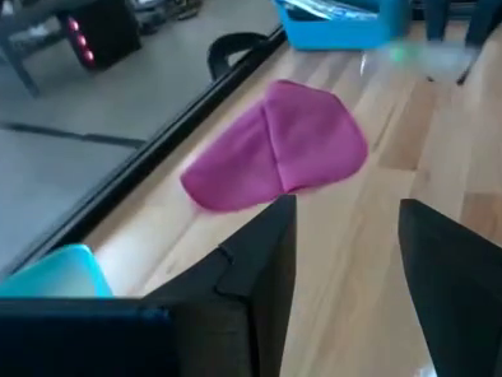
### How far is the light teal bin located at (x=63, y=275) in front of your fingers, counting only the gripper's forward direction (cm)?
13.3 centimeters

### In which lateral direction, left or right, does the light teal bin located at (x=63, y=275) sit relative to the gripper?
left

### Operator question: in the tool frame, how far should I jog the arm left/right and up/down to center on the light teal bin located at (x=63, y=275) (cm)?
left 17.7 centimeters and down 11.7 centimeters

